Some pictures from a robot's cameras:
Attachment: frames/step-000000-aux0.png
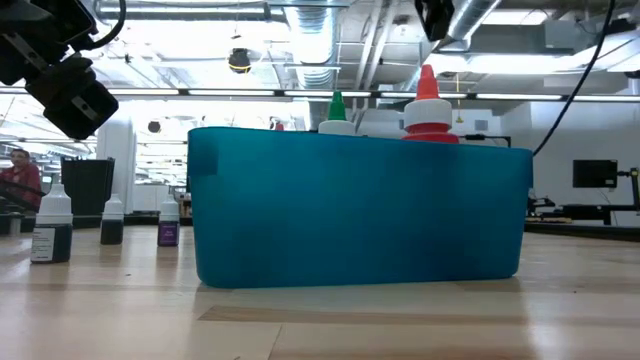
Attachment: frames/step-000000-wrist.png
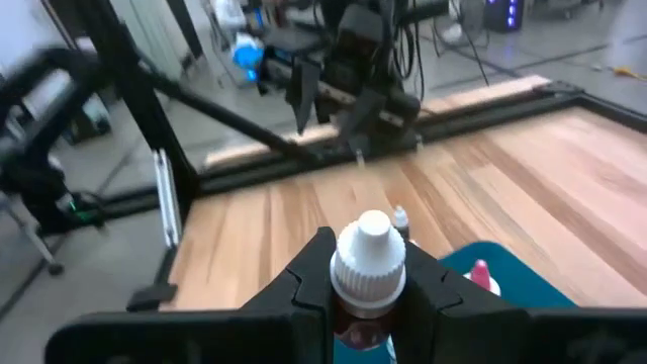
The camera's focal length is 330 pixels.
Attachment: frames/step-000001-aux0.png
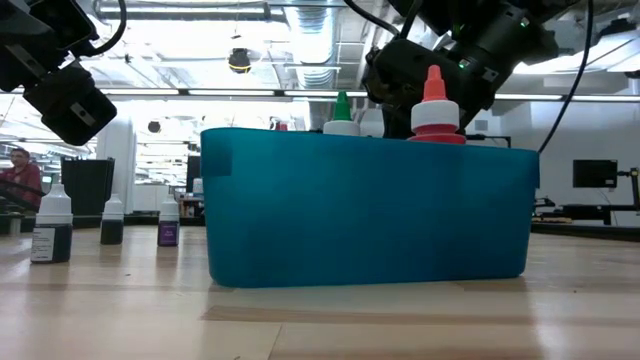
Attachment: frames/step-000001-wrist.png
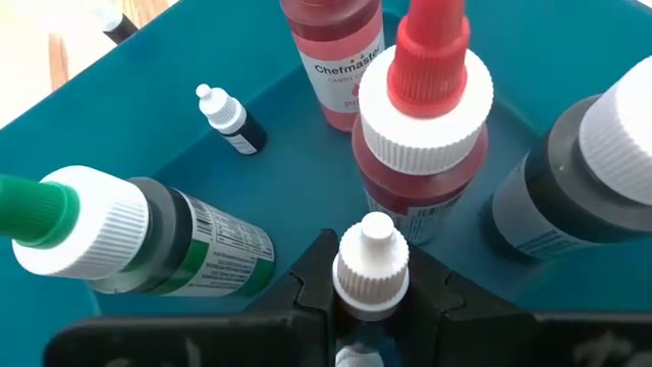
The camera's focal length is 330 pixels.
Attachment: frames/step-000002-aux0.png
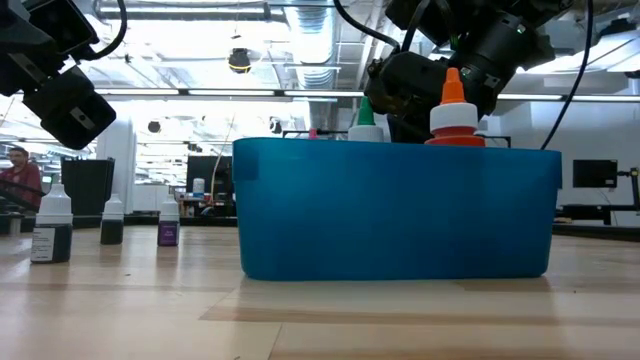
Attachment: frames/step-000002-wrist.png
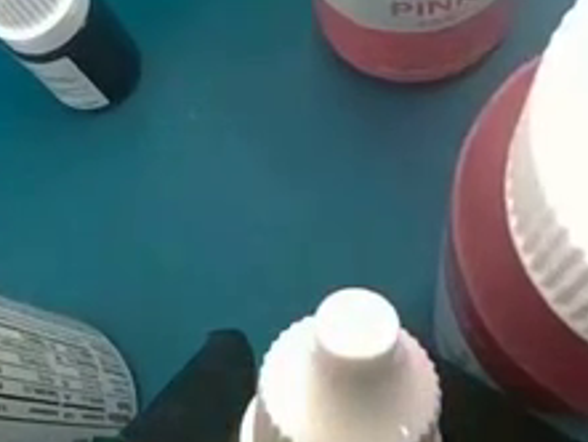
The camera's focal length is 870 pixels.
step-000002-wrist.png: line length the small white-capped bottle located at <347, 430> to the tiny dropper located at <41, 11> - 9 cm
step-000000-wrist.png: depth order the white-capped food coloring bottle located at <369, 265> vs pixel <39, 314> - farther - pixel <39, 314>
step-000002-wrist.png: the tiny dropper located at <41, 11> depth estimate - 13 cm
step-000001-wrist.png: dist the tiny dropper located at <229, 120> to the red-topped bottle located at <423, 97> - 11 cm
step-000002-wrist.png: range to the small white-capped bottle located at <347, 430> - 7 cm
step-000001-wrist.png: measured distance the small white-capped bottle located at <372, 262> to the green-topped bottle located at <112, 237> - 6 cm
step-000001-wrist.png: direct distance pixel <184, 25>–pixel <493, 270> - 18 cm
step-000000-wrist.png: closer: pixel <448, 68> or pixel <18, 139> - pixel <18, 139>
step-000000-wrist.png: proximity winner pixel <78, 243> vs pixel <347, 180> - pixel <347, 180>
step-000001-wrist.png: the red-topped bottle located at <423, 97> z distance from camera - 6 cm
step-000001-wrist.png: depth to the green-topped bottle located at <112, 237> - 8 cm
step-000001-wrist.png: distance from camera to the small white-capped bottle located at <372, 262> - 6 cm
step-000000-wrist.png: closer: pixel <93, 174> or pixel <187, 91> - pixel <187, 91>
